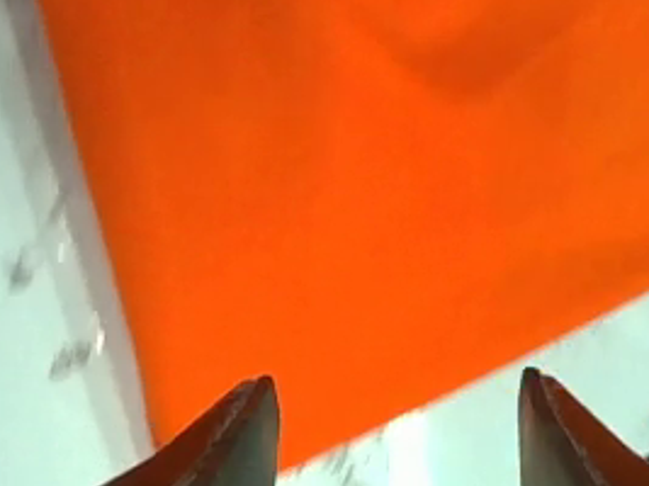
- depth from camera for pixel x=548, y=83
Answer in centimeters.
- 25.5 cm
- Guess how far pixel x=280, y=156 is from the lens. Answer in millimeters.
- 219 mm
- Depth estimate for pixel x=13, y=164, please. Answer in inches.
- 8.0 in
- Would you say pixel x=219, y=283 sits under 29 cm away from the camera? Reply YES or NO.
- YES
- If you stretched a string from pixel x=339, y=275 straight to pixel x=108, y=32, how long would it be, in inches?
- 3.3 in
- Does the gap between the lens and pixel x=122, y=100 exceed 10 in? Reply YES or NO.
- NO
